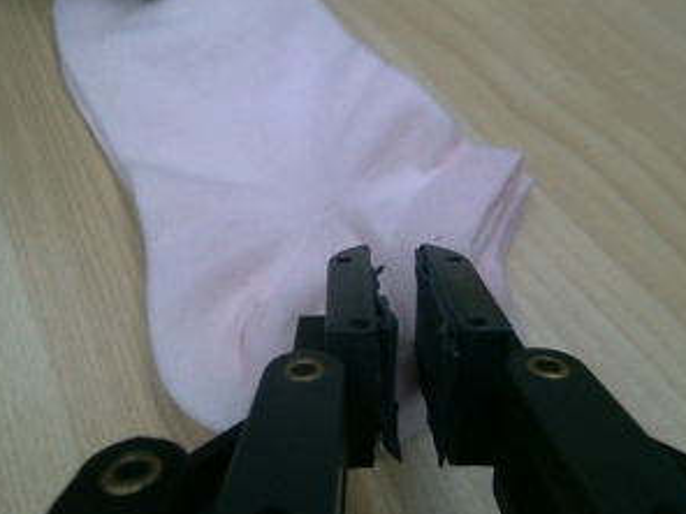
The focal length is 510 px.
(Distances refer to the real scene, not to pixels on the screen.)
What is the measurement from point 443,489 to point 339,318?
0.056m

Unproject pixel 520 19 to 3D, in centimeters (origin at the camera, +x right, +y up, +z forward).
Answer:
(6.5, 8.7, 18.2)

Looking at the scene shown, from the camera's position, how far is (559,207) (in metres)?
0.141

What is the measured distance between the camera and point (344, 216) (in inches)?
4.58

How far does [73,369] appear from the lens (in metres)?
0.111

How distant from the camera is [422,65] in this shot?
0.544 ft

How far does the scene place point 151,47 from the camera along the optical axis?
156mm

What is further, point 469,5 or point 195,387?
point 469,5

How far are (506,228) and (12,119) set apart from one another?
0.142 m

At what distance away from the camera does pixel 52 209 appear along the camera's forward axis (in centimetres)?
13.1

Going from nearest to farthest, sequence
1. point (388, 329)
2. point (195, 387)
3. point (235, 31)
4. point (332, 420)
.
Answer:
1. point (332, 420)
2. point (388, 329)
3. point (195, 387)
4. point (235, 31)

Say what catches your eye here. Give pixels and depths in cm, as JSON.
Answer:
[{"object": "sock", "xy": [302, 184], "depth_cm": 12.3}]

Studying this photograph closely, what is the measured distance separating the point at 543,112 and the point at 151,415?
5.55 inches

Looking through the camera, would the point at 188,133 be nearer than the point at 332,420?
No

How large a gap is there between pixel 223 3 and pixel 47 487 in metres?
0.142

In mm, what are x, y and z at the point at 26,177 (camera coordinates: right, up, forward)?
(-85, 21, 136)

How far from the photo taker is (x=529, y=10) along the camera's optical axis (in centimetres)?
18.5

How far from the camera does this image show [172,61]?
15.1 centimetres
